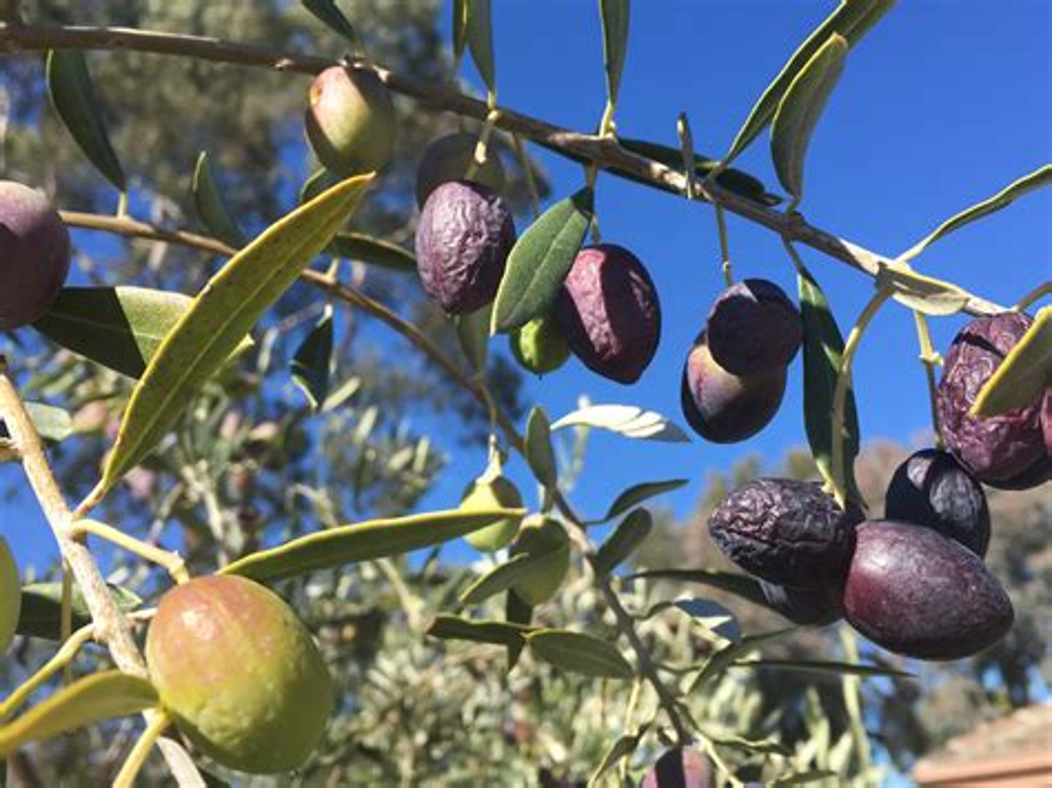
Give me the longest visible dimension of the cluster of dark olives located at 740,362. In cm, please. Return JSON. Answer: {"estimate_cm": 2.4}
Give me the longest visible dimension of the olive stem located at 844,391. In cm, please. Return JSON. Answer: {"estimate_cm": 3.0}
Planning a pinch grasp on the unripe green olive located at 238,673: how wide is it, in cm? Return JSON. Answer: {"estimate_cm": 1.7}
I'd like to know the width of the olive stem located at 844,391. In cm, please. Return JSON. Answer: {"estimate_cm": 0.2}
